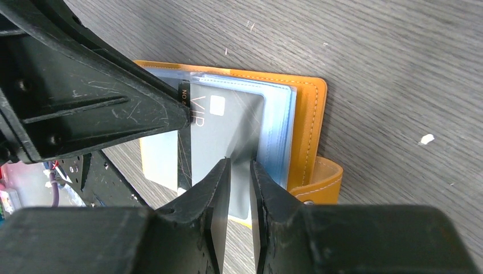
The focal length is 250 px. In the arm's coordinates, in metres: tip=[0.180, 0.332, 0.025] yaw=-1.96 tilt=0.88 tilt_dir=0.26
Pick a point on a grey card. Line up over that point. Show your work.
Grey card: pixel (219, 123)
Where the gripper would land: (239, 165)
Gap right in the picture ~ -0.012 m
Gap up in the picture ~ 0.025 m
Picture right, in the arm's axes = (cos(yaw), sin(yaw)) = (cos(-1.96), sin(-1.96)) = (-0.379, -0.925)
Picture up, in the arm's axes = (-sin(yaw), cos(yaw)) = (0.925, -0.379)
Move = gap right * picture right + gap up * picture up = -0.012 * (-0.379, -0.925) + 0.025 * (0.925, -0.379) = (0.028, 0.002) m
Target = tip + move = (0.180, 0.332) + (0.028, 0.002) = (0.208, 0.334) m
Length of the move = sqrt(0.028**2 + 0.002**2) = 0.028 m
Lined up to begin with (within 0.02 m)? 0.028 >= 0.02, so no
